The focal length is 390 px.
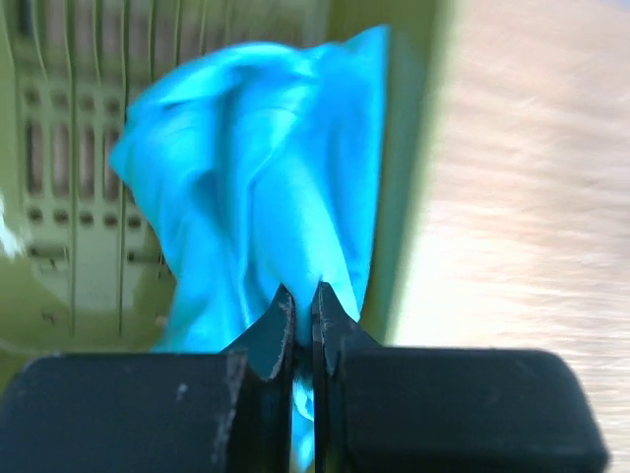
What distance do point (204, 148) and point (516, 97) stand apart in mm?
291

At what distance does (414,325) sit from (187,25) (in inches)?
12.35

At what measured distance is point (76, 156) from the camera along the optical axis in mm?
256

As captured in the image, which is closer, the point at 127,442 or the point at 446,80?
the point at 127,442

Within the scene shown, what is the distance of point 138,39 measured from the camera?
0.821 ft

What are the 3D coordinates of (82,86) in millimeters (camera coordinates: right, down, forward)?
(-152, -99, 249)

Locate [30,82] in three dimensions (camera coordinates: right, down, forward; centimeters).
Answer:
(-18.0, -9.8, 24.1)

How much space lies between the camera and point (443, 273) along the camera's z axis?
14.48 inches

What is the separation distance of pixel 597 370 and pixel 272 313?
498 millimetres

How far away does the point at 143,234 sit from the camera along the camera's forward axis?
10.81 inches

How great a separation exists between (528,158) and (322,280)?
312 mm

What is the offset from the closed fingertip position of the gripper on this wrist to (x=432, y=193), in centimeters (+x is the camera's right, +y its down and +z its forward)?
(10.8, -5.8, 19.7)

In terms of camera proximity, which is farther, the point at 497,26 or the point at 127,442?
the point at 497,26

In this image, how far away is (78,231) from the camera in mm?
266

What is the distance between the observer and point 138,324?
0.938 feet

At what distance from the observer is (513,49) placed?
1.086ft

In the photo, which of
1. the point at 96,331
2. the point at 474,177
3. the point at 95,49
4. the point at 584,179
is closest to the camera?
the point at 95,49

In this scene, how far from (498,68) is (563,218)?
6.48 inches

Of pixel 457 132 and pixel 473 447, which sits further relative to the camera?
pixel 457 132

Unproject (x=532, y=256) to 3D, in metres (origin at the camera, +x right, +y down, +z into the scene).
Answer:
(0.218, 0.018, 0.387)

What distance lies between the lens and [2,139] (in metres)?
0.244

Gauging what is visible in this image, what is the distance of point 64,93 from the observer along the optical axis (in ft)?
0.810

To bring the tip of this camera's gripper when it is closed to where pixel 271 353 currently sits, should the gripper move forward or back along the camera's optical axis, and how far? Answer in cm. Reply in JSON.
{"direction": "back", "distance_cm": 7.1}

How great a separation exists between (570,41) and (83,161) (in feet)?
1.351

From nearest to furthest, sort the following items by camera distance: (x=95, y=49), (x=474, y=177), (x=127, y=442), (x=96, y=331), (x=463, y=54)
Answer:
(x=127, y=442) → (x=95, y=49) → (x=96, y=331) → (x=463, y=54) → (x=474, y=177)

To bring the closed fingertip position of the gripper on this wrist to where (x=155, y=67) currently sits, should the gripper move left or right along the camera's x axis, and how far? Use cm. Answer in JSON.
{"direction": "left", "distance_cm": 10.4}

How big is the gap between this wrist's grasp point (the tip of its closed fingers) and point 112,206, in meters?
0.186
